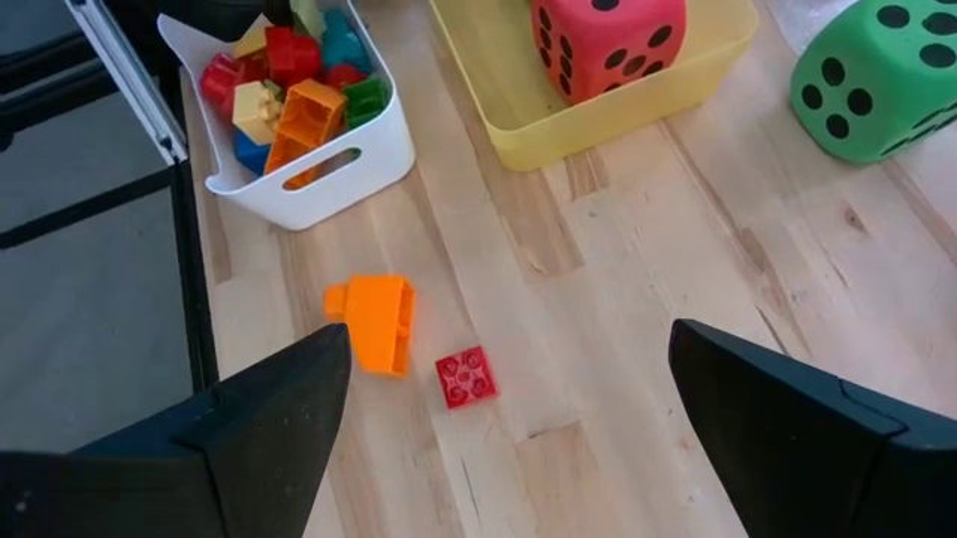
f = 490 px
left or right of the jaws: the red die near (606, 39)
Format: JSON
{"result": "right"}
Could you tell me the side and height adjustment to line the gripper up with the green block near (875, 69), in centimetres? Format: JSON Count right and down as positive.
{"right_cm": 21.4, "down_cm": -6.4}
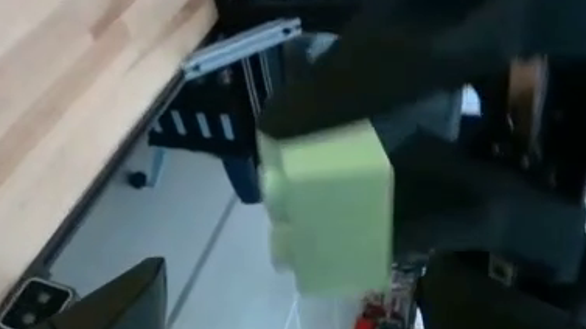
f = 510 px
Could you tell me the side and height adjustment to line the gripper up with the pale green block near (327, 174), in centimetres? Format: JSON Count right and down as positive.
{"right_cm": 0.5, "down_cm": -2.6}
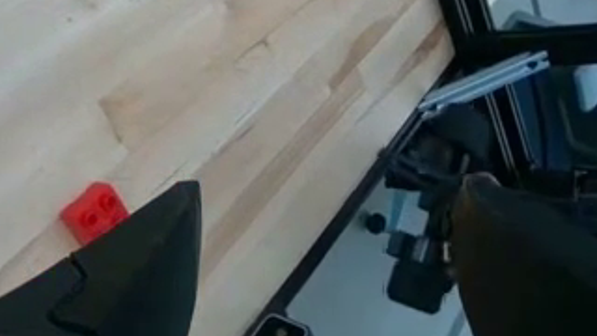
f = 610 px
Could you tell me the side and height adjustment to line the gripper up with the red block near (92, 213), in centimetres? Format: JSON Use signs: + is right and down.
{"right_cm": -12.1, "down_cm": 14.1}
